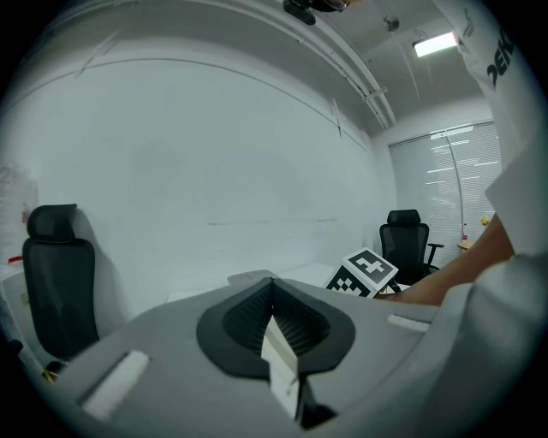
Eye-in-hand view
The depth at the point at <301, 154> is 893 millimetres.
The estimated depth of the point at <269, 304> from the camera is 99 millimetres.
The camera sees the point at <360, 189> at a depth of 1397 millimetres.
From the look of it, the point at <276, 263> is 740 millimetres from the camera.
Along the camera's viewing axis, the point at <336, 207> is 1082 millimetres out.
Of the point at <349, 233> and the point at <174, 238>, the more remote from the camera is the point at <349, 233>.
The real-world distance between the point at <174, 238> and the point at <276, 263> is approximately 555 millimetres.
